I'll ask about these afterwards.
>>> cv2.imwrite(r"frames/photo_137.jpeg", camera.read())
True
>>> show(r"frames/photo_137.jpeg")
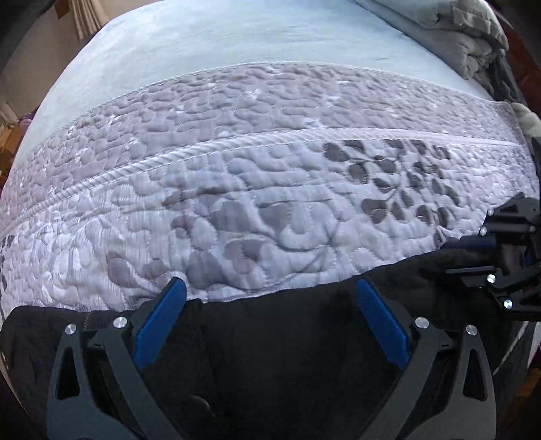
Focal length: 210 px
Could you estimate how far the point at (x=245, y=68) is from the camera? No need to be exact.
about 210 mm

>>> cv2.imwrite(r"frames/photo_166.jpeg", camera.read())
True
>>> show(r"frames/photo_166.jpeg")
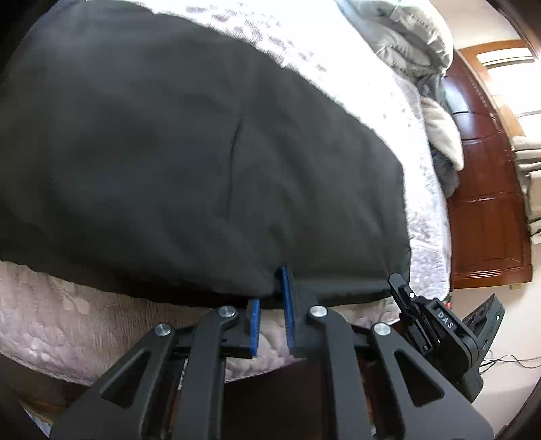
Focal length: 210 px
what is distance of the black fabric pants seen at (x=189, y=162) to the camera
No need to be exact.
about 108 mm

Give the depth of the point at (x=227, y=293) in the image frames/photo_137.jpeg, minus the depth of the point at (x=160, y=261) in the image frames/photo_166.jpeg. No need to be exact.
31 mm

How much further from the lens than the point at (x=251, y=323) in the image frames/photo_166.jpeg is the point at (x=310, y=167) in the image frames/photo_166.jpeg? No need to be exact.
about 85 mm

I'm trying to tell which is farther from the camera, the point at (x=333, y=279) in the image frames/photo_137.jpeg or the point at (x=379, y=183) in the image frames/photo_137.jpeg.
the point at (x=379, y=183) in the image frames/photo_137.jpeg

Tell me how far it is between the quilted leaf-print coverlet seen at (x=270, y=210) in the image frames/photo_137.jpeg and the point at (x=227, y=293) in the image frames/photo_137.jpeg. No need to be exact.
about 62 mm

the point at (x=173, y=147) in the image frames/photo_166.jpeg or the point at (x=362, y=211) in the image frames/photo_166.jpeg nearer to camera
the point at (x=173, y=147) in the image frames/photo_166.jpeg

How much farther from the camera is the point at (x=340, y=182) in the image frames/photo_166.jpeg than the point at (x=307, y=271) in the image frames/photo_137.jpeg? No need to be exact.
51 mm

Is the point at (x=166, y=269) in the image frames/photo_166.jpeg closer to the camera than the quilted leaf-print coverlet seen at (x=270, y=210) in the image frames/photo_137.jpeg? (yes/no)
yes

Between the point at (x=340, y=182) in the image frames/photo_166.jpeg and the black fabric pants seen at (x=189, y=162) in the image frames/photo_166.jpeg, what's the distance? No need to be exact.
about 131 mm

